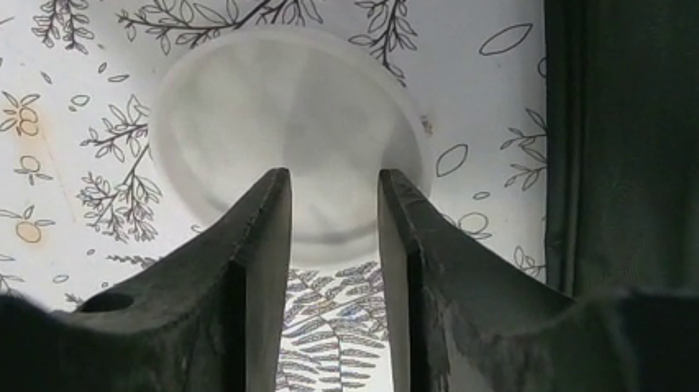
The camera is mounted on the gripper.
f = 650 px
The axial distance from the jaws to the white round lid at (283, 115) is 0.013 m.
Measured sideways from the fingers, the position of the white round lid at (283, 115) is 0.011 m left.
